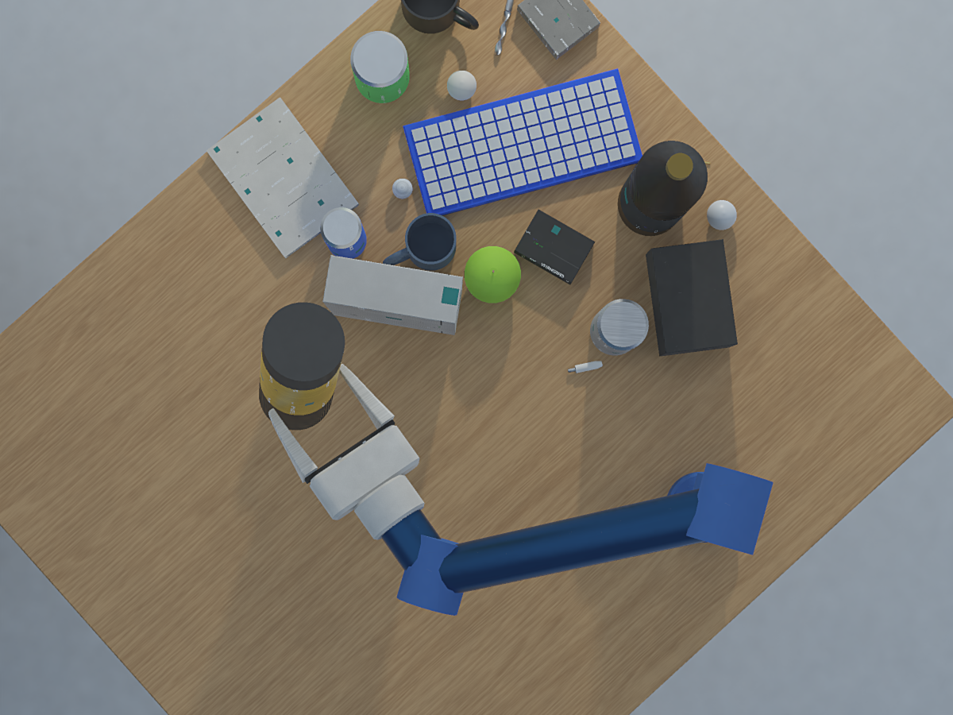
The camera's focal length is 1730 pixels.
Ranking the keyboard at [523, 143] and pixel [383, 471] by distance from the camera, which comes out farther?
the keyboard at [523, 143]
Check if the can at [343, 233] is closer to camera than pixel [113, 67]. Yes or no?
yes
please estimate depth for the plug at [585, 367]
Use m.
2.32 metres
Distance of pixel [63, 430] from the lens? Use m.
2.31 metres
Determine the distance from the keyboard at [523, 143] to the can at [343, 233]. Use m.
0.30 metres
Tell me how far into the scene pixel [538, 227] sits, measured from the camera. Use m.
2.31 metres
